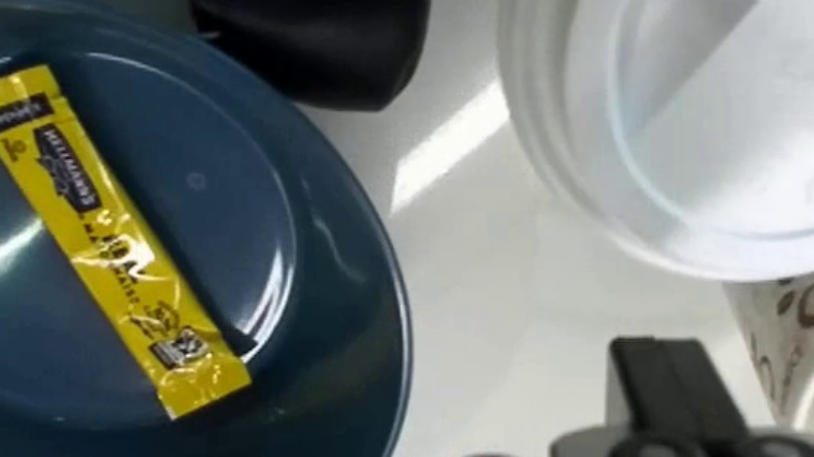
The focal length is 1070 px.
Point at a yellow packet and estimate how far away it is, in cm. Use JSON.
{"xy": [107, 241], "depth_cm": 28.7}
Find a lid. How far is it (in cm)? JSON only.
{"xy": [784, 35], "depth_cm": 16.7}
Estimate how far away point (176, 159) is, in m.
0.29
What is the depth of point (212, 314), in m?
0.31
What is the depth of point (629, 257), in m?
0.32
